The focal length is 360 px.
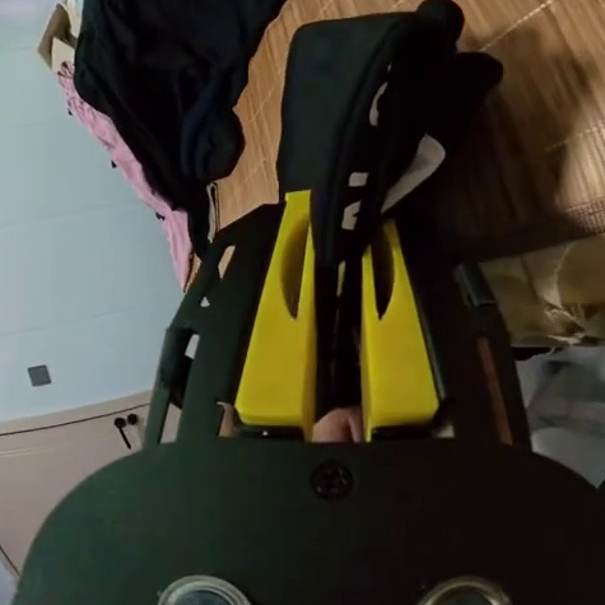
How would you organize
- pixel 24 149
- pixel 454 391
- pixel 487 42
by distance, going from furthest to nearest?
pixel 24 149
pixel 487 42
pixel 454 391

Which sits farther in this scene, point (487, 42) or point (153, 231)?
point (153, 231)

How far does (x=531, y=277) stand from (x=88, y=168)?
5.853ft

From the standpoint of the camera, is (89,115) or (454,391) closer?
(454,391)

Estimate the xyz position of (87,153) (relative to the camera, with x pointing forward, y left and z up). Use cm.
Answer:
(140.6, 103.7, 63.0)

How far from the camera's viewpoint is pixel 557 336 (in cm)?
15.8

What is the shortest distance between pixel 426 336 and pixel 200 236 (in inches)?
27.85

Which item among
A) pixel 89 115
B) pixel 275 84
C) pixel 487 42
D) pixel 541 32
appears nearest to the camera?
pixel 541 32

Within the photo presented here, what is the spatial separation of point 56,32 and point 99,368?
1.34m

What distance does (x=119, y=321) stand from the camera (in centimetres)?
151.5

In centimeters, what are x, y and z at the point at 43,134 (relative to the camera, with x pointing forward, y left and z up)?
(130.5, 125.5, 69.3)

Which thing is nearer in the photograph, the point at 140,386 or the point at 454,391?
the point at 454,391

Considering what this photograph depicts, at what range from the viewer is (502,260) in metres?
0.15

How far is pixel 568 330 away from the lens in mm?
148

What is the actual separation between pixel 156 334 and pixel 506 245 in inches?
64.81

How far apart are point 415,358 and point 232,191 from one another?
485mm

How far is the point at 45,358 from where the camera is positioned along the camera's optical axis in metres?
1.37

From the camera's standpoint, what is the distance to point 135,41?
35.9cm

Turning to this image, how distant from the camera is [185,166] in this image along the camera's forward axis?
1.762 feet

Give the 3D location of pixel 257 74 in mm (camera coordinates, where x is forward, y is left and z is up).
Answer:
(342, 56, 252)

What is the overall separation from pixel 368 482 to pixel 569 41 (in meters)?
0.16

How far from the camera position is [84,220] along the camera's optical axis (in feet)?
4.68

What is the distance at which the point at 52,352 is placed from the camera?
1.38 meters
